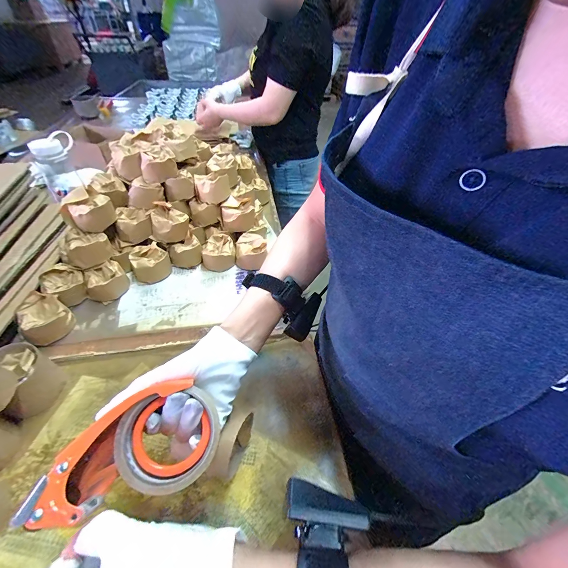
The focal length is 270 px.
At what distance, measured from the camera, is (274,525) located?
0.33m

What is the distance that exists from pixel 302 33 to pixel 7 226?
1008 millimetres

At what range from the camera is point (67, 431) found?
39.0 centimetres

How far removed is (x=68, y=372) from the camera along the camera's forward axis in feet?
1.51

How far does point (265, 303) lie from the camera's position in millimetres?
349

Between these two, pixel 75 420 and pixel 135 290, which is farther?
pixel 135 290

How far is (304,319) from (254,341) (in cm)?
7.9

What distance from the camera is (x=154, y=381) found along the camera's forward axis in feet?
0.95

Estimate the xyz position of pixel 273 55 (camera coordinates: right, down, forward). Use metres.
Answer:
(-0.034, -0.747, 0.897)

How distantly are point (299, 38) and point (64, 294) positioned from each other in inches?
40.84

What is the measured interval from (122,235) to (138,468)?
1.647ft

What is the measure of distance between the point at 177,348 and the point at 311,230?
1.042 ft

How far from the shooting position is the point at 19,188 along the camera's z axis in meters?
0.61

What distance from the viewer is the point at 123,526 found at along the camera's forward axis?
0.699ft

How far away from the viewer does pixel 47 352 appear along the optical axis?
482mm

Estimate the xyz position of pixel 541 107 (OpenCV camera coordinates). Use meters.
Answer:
(0.121, -0.083, 0.129)

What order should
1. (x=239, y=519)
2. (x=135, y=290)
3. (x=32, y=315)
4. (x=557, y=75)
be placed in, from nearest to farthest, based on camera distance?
(x=557, y=75) → (x=239, y=519) → (x=32, y=315) → (x=135, y=290)

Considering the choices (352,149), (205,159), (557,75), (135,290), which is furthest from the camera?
(205,159)

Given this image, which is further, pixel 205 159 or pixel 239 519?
pixel 205 159

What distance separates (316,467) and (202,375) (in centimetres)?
21.0

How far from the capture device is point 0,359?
0.41 metres

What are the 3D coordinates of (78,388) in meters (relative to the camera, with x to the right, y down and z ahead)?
(-0.329, 0.166, 0.439)

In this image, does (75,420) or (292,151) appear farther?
(292,151)
